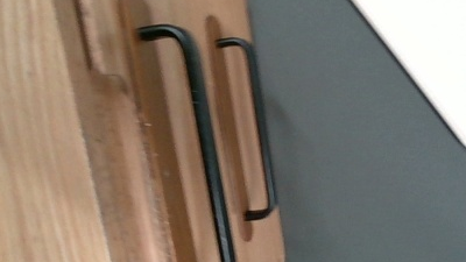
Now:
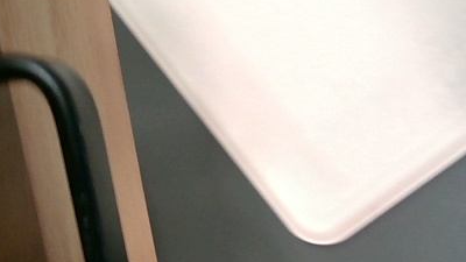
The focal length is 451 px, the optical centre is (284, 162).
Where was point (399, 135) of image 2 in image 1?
out of view
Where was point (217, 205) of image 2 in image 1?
[401, 125]
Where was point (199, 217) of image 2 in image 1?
[386, 134]
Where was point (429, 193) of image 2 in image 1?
out of view
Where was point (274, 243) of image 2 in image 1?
[446, 155]
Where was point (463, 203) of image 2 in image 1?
out of view
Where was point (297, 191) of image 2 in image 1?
out of view
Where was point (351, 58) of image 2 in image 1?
out of view
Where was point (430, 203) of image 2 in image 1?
out of view
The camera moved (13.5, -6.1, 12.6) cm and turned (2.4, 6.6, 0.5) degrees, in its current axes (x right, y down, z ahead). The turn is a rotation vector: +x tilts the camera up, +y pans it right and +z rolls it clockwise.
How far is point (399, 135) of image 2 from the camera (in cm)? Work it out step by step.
In image 1: out of view, so can't triangulate
Estimated depth ≈ 38.1 cm
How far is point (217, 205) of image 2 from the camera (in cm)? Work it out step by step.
In image 1: (401, 125)
Lens distortion: small
Without the rotation = (401, 125) rotated by (-2.4, -6.6, -0.5) degrees = (346, 144)
Shift in x = 346 - 217 = 129 px
Pixels from centre = 346 - 284 = 62 px
Depth = (focal length × move right - pixels from centre × move ahead) / shift = (451 × 13.5 - 62 × 12.6) / 129 = (6088.5 - 781.2) / 129 = 5307.3 / 129 = 41.1 cm
